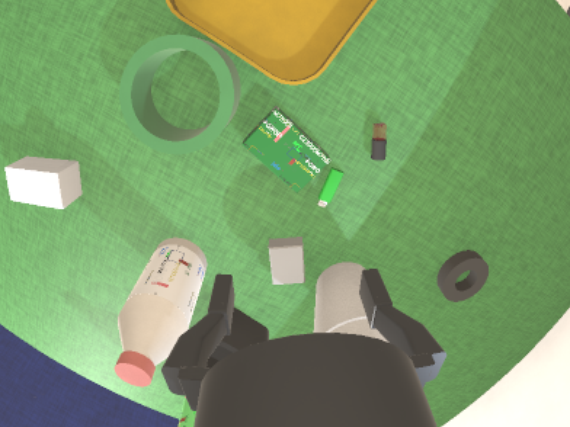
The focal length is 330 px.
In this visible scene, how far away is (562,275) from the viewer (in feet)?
1.342

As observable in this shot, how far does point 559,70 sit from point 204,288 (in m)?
0.500

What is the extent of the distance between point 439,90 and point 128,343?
1.177 feet

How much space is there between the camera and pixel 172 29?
0.260 metres

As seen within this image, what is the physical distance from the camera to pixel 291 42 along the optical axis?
10.51 inches

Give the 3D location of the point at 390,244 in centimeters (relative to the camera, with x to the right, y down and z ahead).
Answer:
(11.8, 3.7, 36.3)

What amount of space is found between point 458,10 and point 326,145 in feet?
0.638

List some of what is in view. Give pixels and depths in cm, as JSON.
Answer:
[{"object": "block", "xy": [287, 260], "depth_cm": 34.4}, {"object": "plug", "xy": [330, 186], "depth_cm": 32.2}, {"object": "box", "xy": [285, 150], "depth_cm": 29.1}, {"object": "bottle", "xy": [159, 308], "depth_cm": 25.4}]

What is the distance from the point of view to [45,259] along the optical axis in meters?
0.370

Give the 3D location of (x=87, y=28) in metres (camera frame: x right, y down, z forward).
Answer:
(-0.196, -0.176, 0.252)

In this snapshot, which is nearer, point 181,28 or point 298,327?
point 181,28

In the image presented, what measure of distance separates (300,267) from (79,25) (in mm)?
341

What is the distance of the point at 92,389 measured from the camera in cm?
53.9

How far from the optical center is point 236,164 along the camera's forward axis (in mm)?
319

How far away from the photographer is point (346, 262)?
1.216 feet

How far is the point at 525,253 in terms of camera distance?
0.382 m
